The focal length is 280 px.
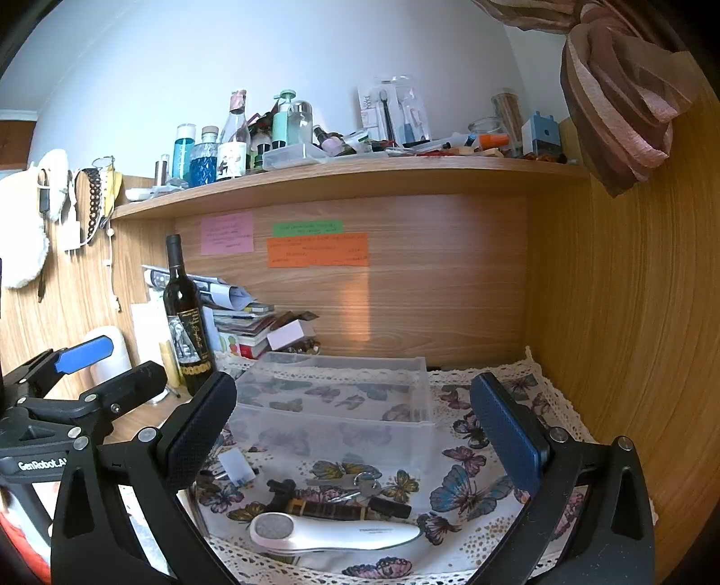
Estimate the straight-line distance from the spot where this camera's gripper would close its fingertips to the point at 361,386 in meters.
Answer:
0.35

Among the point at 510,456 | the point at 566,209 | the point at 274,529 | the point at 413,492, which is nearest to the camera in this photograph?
the point at 510,456

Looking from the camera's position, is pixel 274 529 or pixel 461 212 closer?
pixel 274 529

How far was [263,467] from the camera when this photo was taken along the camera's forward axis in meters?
0.27

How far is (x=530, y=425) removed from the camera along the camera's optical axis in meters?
0.07

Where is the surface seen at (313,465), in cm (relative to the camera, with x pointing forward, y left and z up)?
(28.2, 4.6, -19.5)

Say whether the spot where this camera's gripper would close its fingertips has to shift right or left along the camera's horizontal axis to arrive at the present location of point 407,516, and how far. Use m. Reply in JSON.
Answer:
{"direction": "right", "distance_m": 0.050}

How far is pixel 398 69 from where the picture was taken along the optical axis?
42.7 cm

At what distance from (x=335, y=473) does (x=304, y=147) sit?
0.36m

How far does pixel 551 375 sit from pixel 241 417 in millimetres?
448

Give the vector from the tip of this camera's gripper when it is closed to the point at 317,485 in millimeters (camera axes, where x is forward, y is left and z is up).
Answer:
(123, 41, -168)

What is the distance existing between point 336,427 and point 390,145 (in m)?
0.33

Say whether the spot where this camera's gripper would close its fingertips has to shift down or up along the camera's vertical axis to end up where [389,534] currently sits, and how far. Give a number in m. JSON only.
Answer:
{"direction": "down", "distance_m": 0.165}

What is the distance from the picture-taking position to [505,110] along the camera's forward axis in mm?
344

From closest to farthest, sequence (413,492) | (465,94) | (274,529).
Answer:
(274,529) < (413,492) < (465,94)

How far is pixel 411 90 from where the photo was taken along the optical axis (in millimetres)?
393

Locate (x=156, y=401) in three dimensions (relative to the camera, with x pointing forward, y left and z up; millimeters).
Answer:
(397, 366, -191)

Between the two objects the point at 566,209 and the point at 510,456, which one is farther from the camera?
the point at 566,209

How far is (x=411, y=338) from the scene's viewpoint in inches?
21.03

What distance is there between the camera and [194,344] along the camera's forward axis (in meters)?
0.41

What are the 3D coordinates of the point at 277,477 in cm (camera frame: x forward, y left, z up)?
(26.0, 8.6, -20.3)

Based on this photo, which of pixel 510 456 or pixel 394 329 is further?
pixel 394 329

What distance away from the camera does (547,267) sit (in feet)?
1.22

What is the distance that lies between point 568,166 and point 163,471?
1.364ft

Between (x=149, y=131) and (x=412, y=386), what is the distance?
3.067ft

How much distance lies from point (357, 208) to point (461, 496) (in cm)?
47.4

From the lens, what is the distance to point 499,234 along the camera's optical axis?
459mm
